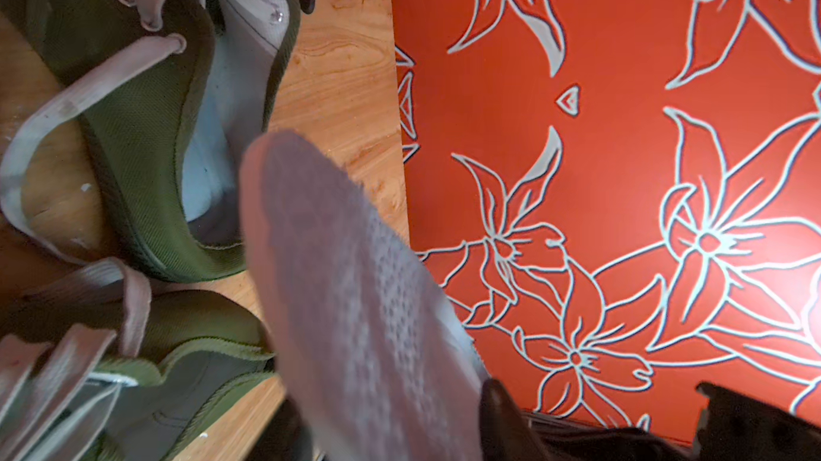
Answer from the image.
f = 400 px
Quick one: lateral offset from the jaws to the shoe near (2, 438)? Left: 0.098 metres
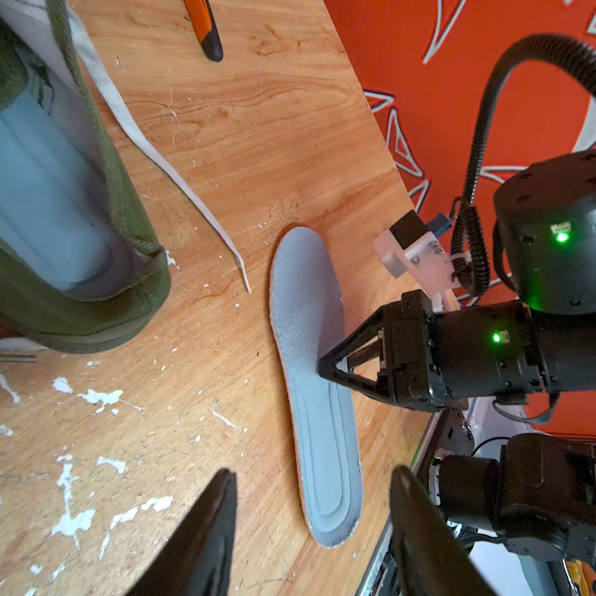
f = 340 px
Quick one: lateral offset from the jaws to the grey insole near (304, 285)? Left: 0.007 metres
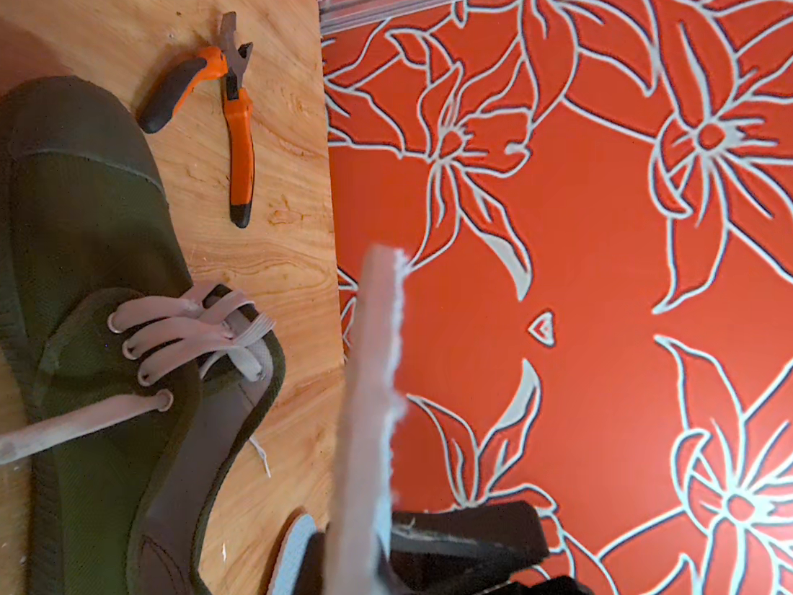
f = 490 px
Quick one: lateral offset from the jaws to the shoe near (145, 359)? Left: 0.079 metres
